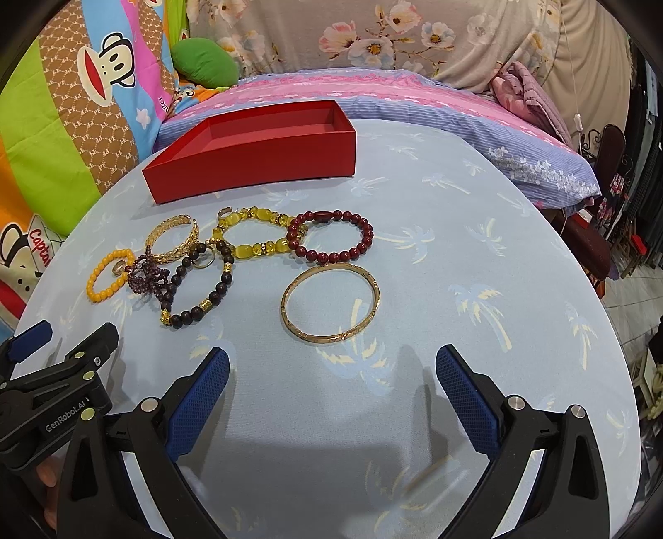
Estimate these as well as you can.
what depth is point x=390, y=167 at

27.9 centimetres

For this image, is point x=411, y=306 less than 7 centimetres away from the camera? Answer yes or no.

no

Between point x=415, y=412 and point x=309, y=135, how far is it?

23.7 centimetres

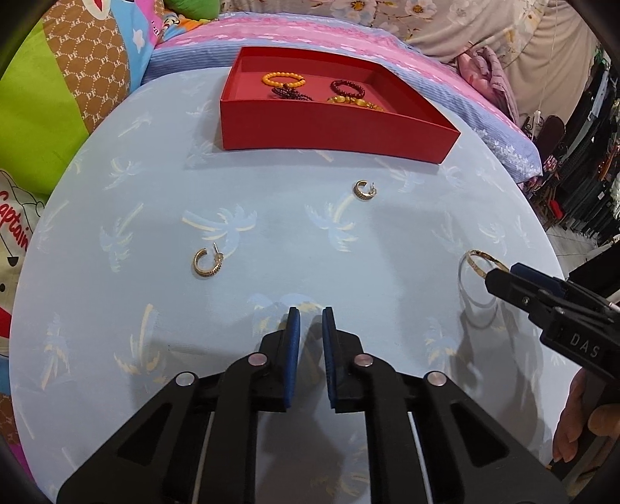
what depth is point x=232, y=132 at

17.2 centimetres

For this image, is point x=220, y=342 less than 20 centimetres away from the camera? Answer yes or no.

yes

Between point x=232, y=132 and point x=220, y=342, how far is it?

15.8 centimetres

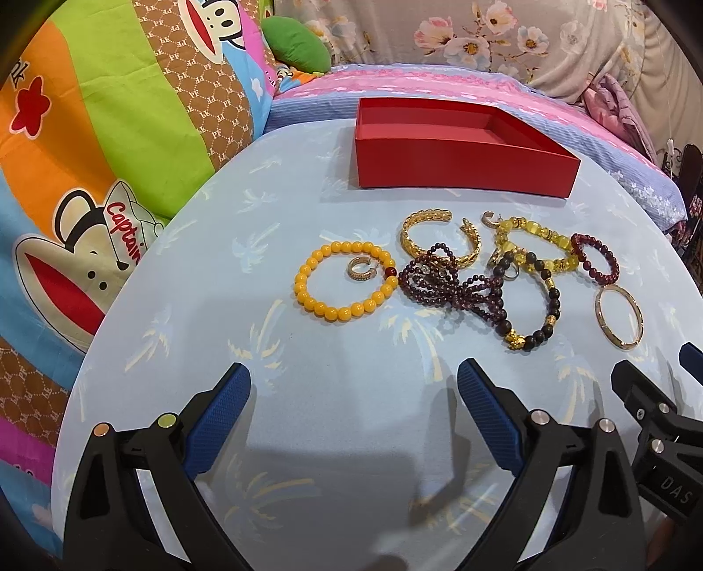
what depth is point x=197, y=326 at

15.3 centimetres

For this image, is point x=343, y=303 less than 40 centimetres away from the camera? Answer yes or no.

yes

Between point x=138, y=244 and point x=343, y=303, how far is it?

28.0 centimetres

